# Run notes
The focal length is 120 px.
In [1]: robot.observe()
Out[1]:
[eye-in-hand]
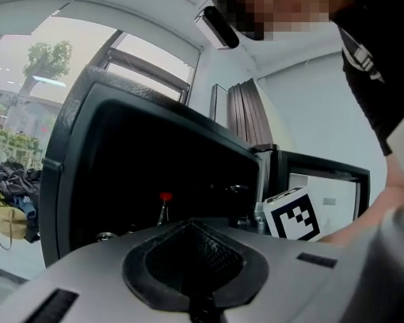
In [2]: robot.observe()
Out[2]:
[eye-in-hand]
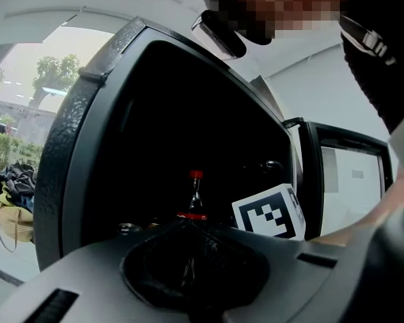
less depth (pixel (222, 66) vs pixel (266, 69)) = pixel (222, 66)
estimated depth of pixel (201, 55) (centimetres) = 11.1
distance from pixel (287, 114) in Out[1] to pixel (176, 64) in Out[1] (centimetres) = 153.1
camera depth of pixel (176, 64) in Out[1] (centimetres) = 111.8
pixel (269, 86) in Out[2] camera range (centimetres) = 82.4
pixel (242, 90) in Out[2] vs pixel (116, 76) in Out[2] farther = pixel (242, 90) in Out[2]
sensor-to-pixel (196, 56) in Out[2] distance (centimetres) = 10.7
